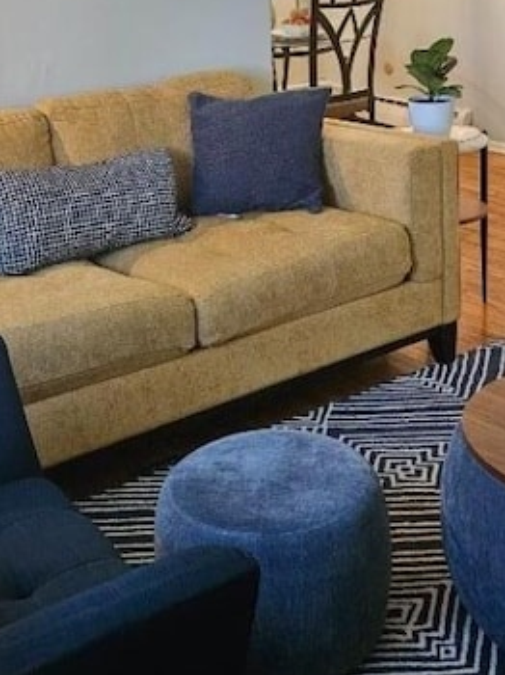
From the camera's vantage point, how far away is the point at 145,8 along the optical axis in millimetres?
3254

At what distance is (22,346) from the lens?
2320 mm

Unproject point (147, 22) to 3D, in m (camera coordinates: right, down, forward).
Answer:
(-0.34, -1.02, 3.27)

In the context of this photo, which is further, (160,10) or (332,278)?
(160,10)

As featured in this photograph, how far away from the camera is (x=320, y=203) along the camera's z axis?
121 inches

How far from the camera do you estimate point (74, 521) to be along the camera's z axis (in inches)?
69.7

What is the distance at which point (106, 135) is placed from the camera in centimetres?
300

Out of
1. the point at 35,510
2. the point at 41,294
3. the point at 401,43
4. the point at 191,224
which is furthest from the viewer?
the point at 401,43

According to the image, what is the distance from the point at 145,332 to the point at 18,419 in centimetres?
60

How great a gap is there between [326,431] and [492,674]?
3.07 feet

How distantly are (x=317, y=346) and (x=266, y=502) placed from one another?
3.11 ft

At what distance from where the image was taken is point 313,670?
193cm

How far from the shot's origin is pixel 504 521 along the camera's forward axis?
183 centimetres

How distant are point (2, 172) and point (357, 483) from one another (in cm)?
132

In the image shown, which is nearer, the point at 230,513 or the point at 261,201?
the point at 230,513

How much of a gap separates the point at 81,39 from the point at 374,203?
1.05 meters

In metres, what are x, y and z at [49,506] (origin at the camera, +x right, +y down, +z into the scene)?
(-0.34, 0.27, 1.81)

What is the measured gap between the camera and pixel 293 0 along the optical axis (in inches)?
251

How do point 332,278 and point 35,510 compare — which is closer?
point 35,510

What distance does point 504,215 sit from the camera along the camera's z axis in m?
4.60

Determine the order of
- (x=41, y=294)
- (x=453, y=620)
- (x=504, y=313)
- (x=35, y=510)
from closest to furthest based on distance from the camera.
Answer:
1. (x=35, y=510)
2. (x=453, y=620)
3. (x=41, y=294)
4. (x=504, y=313)

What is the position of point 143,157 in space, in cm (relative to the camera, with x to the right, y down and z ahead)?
(-31, -51, 290)

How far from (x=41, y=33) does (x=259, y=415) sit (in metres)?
1.32
